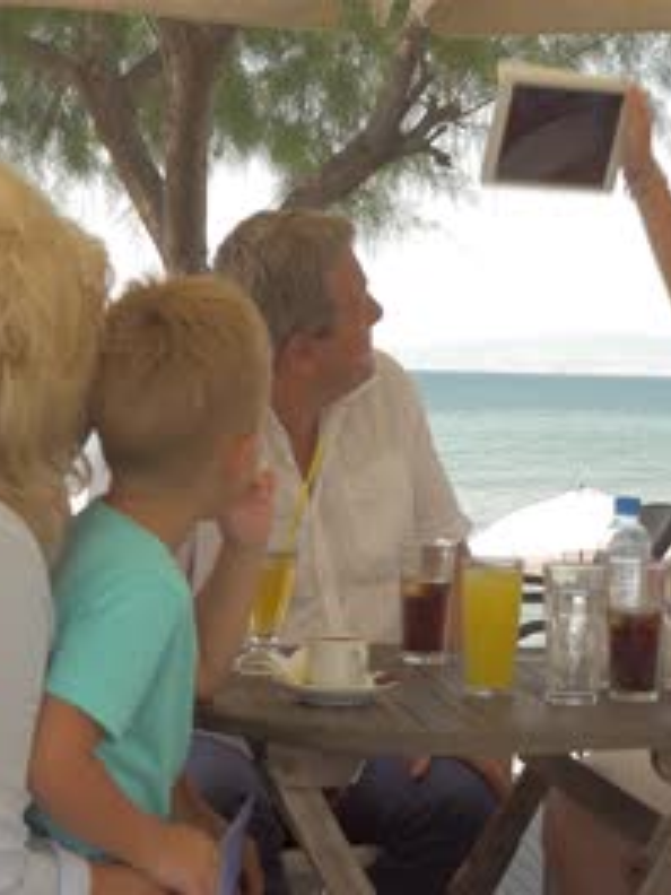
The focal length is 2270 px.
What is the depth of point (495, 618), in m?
2.604
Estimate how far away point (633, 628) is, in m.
2.533
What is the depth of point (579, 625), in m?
2.578
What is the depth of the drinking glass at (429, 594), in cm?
285.5
